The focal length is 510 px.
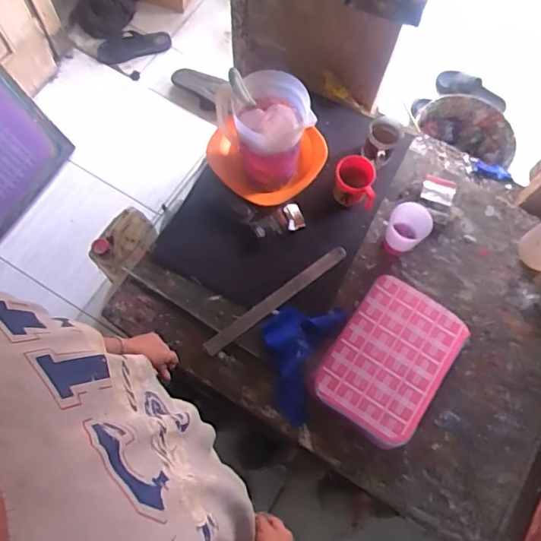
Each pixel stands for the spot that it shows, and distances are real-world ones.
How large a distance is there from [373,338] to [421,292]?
0.14 metres

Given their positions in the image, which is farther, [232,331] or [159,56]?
[159,56]

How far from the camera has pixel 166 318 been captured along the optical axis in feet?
3.26

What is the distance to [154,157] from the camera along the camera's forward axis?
7.242ft

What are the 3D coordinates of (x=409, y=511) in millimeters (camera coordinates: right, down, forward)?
(243, 422, 887)

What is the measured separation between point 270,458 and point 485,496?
0.61 metres

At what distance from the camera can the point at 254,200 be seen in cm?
107.4

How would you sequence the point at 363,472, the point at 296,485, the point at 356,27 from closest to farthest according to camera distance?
the point at 363,472, the point at 356,27, the point at 296,485

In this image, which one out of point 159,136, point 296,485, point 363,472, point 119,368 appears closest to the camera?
point 119,368

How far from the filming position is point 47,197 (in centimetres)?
186.1

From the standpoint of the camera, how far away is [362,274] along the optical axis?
103.0 cm

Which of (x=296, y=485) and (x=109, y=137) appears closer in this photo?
(x=296, y=485)

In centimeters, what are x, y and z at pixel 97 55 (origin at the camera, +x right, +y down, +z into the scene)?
(-77.5, -96.5, 227.2)

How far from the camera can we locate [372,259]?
1044mm

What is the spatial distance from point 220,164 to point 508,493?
83.3 cm

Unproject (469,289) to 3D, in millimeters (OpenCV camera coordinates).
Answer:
(403, 38, 1023)

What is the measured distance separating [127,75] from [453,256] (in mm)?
1661

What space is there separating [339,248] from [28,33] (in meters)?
1.50

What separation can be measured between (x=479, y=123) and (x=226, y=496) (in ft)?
5.12

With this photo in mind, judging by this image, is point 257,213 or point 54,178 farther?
point 54,178

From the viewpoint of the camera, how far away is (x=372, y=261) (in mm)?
1041

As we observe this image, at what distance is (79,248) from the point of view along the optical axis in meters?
1.89

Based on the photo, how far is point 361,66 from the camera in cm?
110.1
